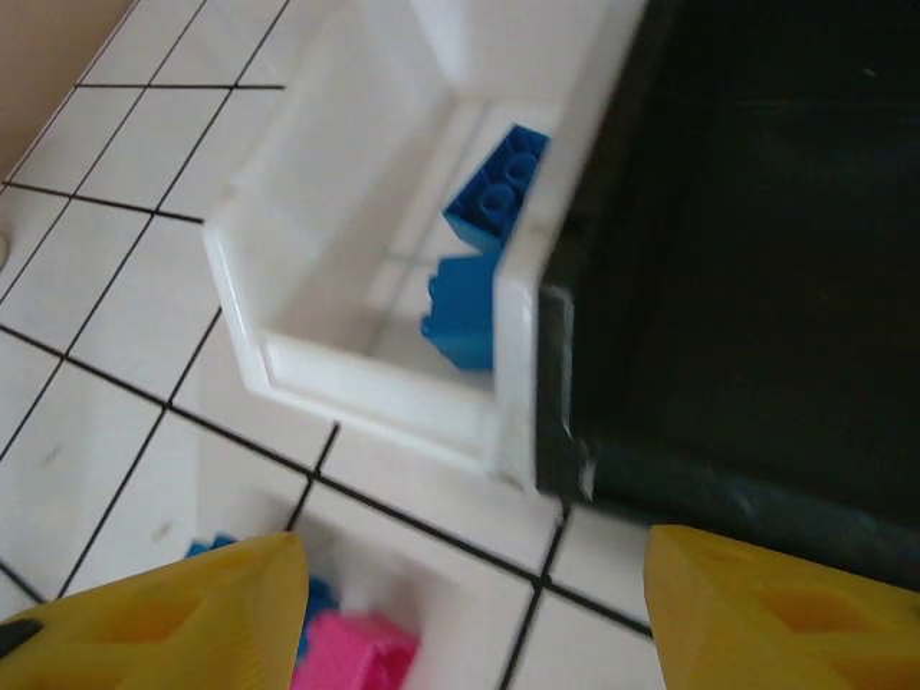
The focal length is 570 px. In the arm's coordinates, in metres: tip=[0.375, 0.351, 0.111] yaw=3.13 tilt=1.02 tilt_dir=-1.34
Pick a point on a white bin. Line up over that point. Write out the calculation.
White bin: pixel (361, 377)
Going straight down, the gripper lands at: (588, 606)
Error right in the picture ≈ -0.056 m
Error up in the picture ≈ 0.066 m
Picture right, in the arm's axes = (cos(yaw), sin(yaw)) = (cos(3.13), sin(3.13)) = (-1.000, 0.012)
Picture up, in the arm's axes = (-sin(yaw), cos(yaw)) = (-0.012, -1.000)
Move = error right · picture right + error up · picture up = -0.056 · (-1.000, 0.012) + 0.066 · (-0.012, -1.000) = (0.055, -0.067) m
New position = tip + move = (0.375, 0.351) + (0.055, -0.067) = (0.430, 0.284) m
Length of the move = √(0.055² + (-0.067)²) = 0.087 m
Lined up before the move (within 0.02 m)? 0.087 ≥ 0.02, so no
